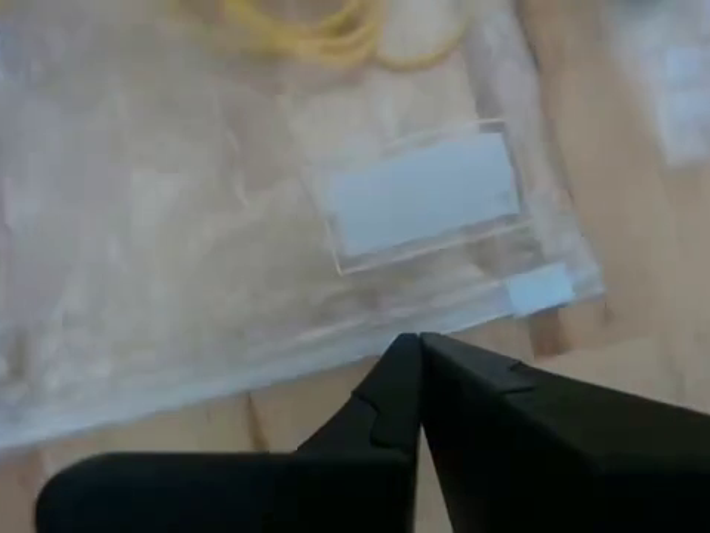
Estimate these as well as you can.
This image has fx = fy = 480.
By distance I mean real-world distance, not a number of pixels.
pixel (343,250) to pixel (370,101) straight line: 4.0 cm
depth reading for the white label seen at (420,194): 12.1 cm
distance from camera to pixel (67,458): 11.4 cm
